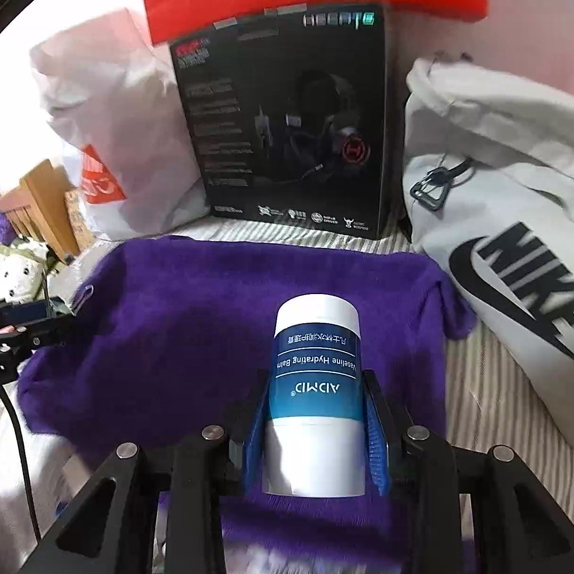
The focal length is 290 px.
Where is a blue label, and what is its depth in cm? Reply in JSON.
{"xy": [315, 379], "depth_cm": 9.1}
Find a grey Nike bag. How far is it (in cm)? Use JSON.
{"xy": [525, 235], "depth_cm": 14.4}
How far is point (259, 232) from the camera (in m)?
0.316
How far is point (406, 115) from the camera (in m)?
0.178
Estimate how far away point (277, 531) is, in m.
0.127
